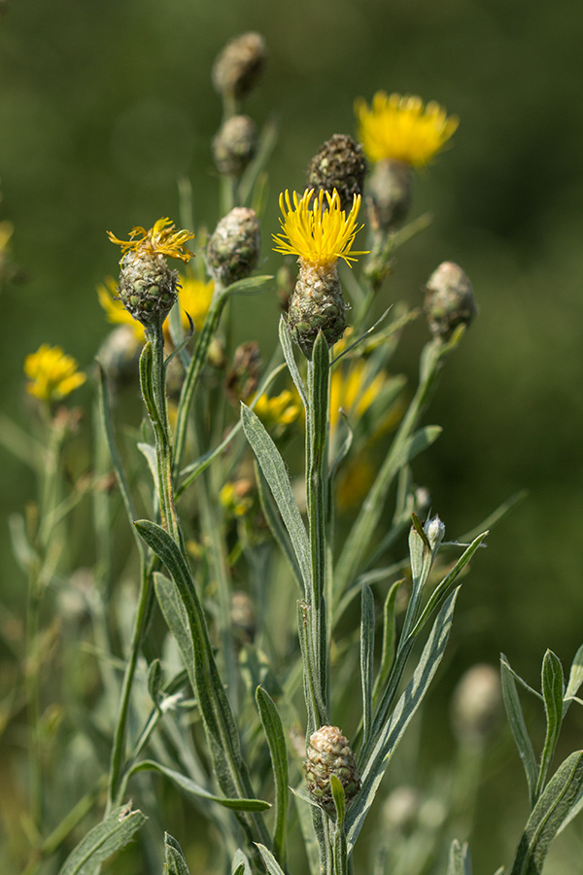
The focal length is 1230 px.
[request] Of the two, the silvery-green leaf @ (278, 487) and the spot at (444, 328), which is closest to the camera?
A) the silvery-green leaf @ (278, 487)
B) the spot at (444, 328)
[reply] A) the silvery-green leaf @ (278, 487)
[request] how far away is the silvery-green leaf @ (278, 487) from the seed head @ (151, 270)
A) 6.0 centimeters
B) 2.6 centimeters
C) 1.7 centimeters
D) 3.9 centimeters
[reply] A) 6.0 centimeters
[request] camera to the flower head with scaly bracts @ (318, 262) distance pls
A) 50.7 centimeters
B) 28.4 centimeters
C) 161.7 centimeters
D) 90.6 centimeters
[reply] B) 28.4 centimeters
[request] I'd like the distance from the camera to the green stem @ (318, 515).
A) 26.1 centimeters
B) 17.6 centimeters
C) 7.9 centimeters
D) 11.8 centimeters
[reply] A) 26.1 centimeters
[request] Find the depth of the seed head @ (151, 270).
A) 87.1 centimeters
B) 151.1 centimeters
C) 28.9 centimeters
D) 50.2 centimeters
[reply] C) 28.9 centimeters
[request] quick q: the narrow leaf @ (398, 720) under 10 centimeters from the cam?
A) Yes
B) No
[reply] B) No
